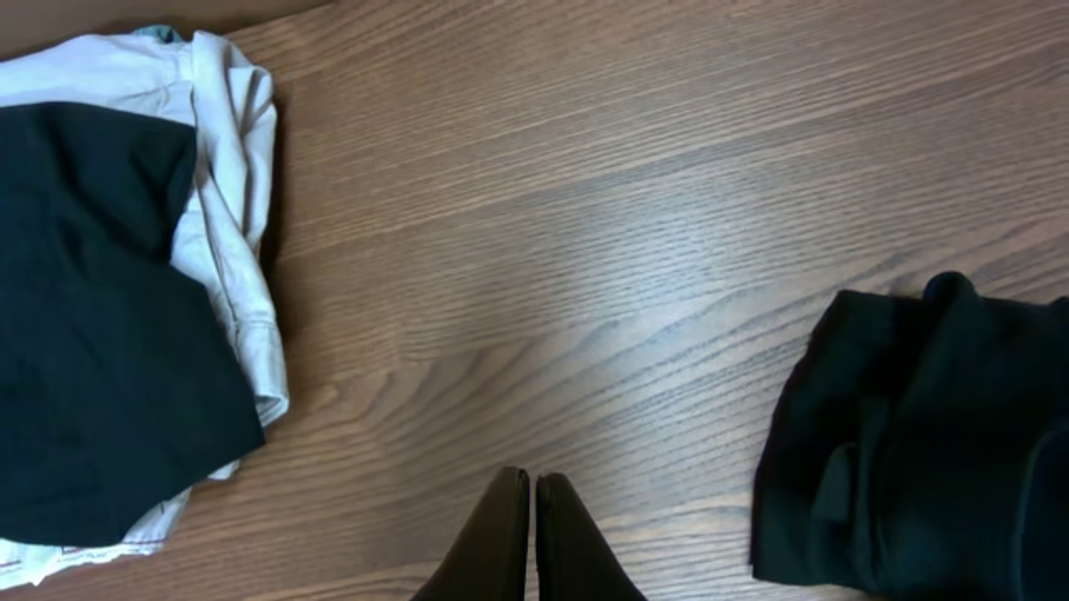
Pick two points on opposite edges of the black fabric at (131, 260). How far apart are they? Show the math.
Actual span ≈ 19.5 cm
Edge pixels: (131, 116), (131, 525)
Span in pixels = 525 - 116 = 409 px
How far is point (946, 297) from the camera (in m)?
0.286
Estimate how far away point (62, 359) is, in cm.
23.4
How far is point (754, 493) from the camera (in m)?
0.326
